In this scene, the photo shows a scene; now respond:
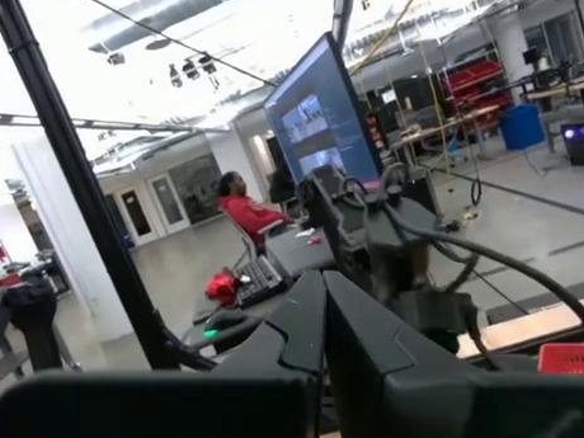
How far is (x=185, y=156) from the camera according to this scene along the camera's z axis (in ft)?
17.500

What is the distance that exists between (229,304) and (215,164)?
168.93 inches

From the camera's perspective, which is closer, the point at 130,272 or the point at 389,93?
the point at 130,272

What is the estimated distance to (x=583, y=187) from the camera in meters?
3.761

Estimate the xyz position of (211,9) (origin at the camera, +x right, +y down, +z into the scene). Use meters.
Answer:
(-0.705, -1.831, 3.567)

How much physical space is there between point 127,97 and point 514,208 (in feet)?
14.073

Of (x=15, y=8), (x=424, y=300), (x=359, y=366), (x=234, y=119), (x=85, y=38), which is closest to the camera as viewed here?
(x=359, y=366)

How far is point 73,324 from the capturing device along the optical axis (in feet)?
16.171

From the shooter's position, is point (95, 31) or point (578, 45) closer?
point (95, 31)

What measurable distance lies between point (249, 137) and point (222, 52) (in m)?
1.090

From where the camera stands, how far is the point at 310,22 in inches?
189.99

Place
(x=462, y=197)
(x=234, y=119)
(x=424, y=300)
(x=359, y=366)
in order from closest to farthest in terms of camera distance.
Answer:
(x=359, y=366)
(x=424, y=300)
(x=462, y=197)
(x=234, y=119)

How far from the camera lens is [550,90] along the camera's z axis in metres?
4.772

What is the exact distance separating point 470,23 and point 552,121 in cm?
155.7

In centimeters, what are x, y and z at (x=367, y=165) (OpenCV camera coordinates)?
(18.6, -13.2, 102.2)

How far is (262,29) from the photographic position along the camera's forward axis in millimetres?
4824

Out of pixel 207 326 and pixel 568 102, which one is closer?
pixel 207 326

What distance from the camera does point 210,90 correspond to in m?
5.013

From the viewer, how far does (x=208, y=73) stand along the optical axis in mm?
4970

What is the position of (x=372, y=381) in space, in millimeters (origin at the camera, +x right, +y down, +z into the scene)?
(12, 25, 64)

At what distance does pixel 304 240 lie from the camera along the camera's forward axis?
1448mm

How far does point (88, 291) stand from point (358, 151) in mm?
3797

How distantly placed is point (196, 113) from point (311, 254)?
4.190 meters
